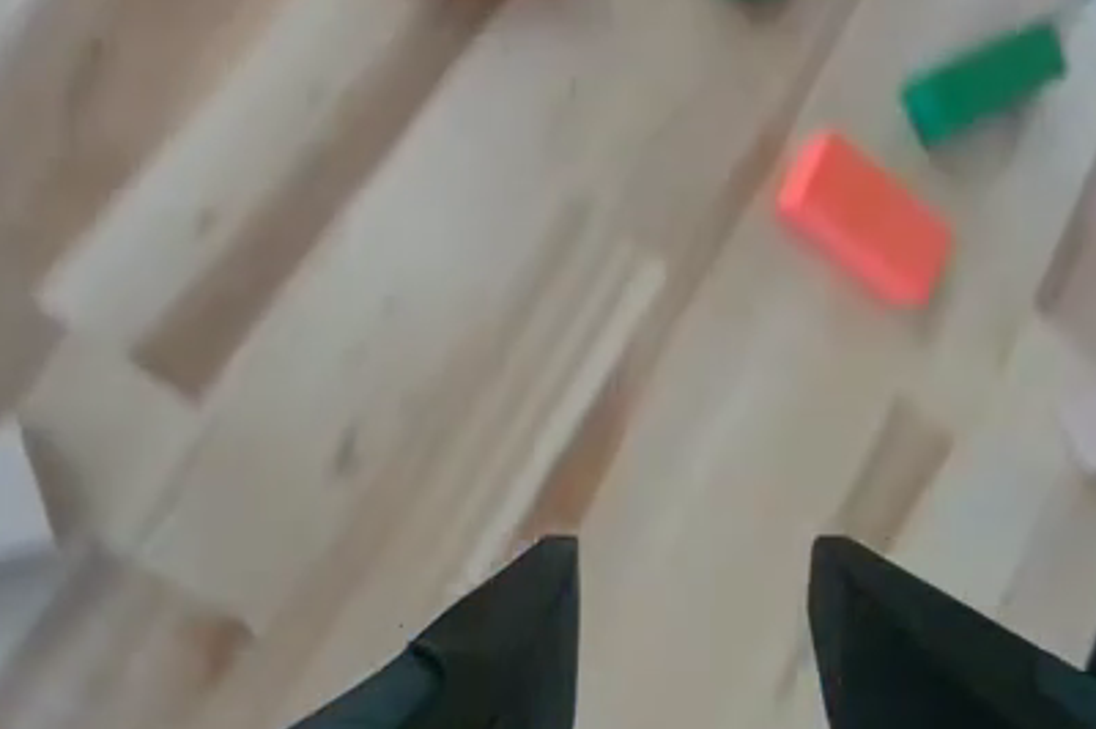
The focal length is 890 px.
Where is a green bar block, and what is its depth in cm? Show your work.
Pixel: (954, 94)
Opposite edges: (970, 51), (1000, 110)
Apparent span = √((1000 - 970)² + (110 - 51)²) = 66 px
True span ≈ 2.4 cm
Depth = focal length × true span / apparent span = 890 × 2.4 / 66 = 32.4 cm
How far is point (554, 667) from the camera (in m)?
0.080
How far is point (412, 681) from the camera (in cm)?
6.9
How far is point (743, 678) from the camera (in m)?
0.284
